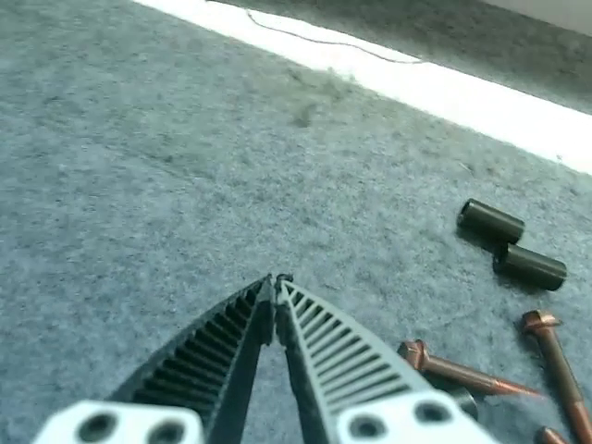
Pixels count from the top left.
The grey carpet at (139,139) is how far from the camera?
~10.4 inches
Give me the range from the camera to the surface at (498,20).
~15.3 inches
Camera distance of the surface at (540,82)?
~13.7 inches
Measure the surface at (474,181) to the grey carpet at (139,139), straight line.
~8.8 inches
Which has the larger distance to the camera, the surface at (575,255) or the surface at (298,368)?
The surface at (575,255)
